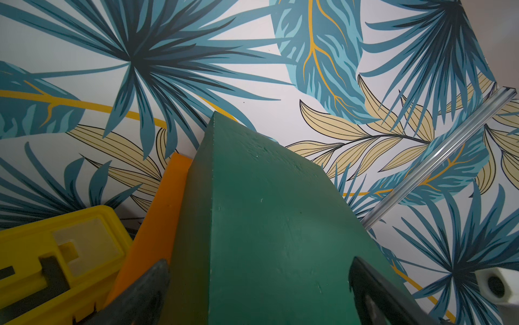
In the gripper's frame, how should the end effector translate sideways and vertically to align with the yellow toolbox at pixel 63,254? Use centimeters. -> left: 32.3 cm / down: 17.5 cm
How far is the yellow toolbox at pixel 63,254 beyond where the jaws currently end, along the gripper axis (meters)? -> 0.141 m
